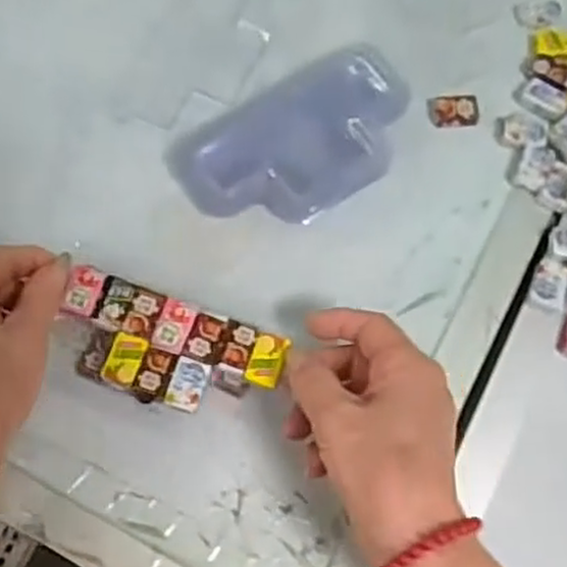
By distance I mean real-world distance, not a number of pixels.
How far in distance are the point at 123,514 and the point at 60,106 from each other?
0.827ft

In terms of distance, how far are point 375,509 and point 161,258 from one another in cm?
19.9

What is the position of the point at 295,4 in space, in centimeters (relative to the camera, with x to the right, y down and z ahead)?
(0.6, -17.4, 49.8)

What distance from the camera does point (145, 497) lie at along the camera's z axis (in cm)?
37.0

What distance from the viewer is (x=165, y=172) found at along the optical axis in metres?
0.45

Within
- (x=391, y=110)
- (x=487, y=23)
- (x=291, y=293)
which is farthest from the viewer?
(x=487, y=23)

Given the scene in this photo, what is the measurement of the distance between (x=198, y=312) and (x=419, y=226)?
145 millimetres

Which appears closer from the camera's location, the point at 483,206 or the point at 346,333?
the point at 346,333

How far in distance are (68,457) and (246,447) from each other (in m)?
0.09

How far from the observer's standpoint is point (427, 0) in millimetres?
517

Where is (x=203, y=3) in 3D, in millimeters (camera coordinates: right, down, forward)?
(-51, -174, 492)

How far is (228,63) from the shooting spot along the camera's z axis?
476 mm

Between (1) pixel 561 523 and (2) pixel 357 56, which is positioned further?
(2) pixel 357 56

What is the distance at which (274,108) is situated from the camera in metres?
0.46

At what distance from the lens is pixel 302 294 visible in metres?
0.42

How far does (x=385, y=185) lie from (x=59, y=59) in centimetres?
21.6

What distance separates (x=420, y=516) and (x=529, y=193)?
23.9 centimetres

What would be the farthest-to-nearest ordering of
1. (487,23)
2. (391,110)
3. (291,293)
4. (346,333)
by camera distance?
(487,23) → (391,110) → (291,293) → (346,333)

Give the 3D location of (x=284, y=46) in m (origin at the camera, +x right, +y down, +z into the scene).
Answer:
(-0.001, -0.145, 0.485)

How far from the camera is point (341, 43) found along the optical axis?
49.2 cm

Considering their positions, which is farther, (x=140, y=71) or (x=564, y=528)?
(x=140, y=71)

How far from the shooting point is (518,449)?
39.5cm

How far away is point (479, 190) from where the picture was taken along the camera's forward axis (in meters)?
0.46
